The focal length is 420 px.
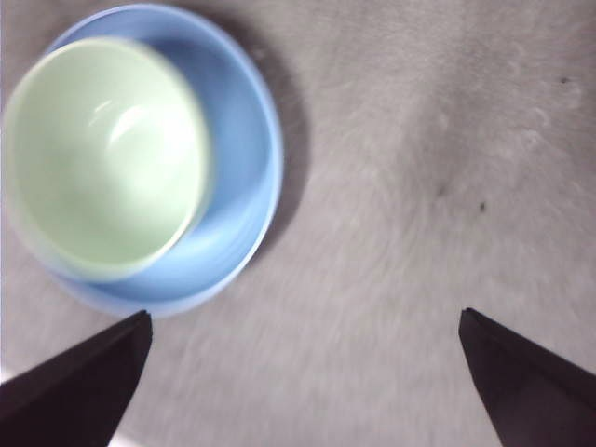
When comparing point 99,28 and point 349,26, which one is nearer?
point 349,26

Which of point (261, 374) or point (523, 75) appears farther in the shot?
point (261, 374)

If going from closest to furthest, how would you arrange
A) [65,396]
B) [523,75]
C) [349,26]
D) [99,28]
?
1. [65,396]
2. [523,75]
3. [349,26]
4. [99,28]

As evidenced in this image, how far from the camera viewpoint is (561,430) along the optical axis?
3.18 inches

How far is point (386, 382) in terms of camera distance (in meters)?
0.266

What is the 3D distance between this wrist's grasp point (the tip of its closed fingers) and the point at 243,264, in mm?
145

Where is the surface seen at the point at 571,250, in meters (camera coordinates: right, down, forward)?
(0.149, 0.016, 0.236)

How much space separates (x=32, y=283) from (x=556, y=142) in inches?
14.94

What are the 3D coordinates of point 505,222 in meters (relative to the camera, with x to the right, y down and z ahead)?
(0.115, 0.000, 0.243)

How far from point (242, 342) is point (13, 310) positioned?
7.80 inches

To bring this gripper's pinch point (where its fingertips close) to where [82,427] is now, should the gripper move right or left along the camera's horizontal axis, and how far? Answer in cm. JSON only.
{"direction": "left", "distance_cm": 5.0}

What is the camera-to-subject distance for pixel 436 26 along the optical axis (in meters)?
0.244

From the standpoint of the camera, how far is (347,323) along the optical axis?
270mm

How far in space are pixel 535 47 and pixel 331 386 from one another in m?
0.236

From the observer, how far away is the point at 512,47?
235 mm

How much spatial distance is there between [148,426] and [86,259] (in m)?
0.141

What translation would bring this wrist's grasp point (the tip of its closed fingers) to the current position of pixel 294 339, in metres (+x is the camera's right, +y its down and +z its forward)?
(-0.008, 0.048, 0.156)

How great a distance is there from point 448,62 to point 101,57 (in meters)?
0.200

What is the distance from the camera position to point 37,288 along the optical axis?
0.331 metres

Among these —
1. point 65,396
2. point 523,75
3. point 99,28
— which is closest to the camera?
point 65,396

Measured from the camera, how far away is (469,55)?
241 millimetres

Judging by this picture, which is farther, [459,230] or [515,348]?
[459,230]

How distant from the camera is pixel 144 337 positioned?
119 millimetres

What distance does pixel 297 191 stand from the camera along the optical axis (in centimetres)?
27.2

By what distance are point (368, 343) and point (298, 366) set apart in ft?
0.164

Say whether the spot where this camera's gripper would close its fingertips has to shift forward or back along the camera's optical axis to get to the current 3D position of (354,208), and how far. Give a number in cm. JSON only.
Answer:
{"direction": "forward", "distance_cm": 14.0}

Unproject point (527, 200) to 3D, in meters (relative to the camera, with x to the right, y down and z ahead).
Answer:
(0.126, -0.012, 0.240)
